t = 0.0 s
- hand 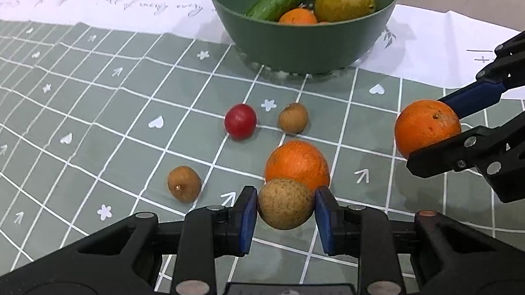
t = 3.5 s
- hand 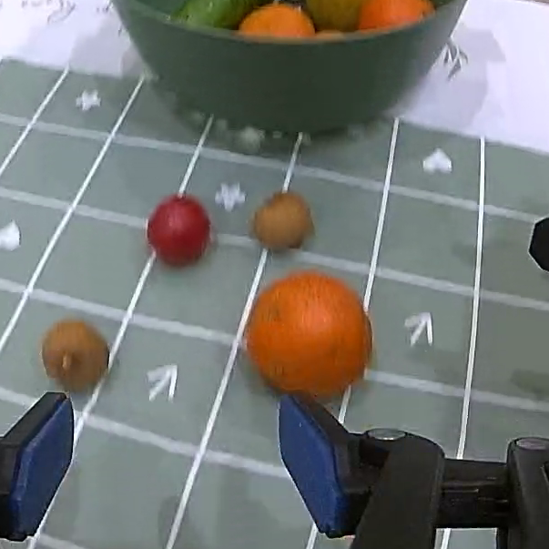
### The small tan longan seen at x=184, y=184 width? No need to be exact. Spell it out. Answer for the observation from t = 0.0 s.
Three centimetres

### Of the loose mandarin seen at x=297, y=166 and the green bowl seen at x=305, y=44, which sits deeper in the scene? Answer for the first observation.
The green bowl

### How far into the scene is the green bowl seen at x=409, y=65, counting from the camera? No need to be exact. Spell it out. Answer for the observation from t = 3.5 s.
Twenty-eight centimetres

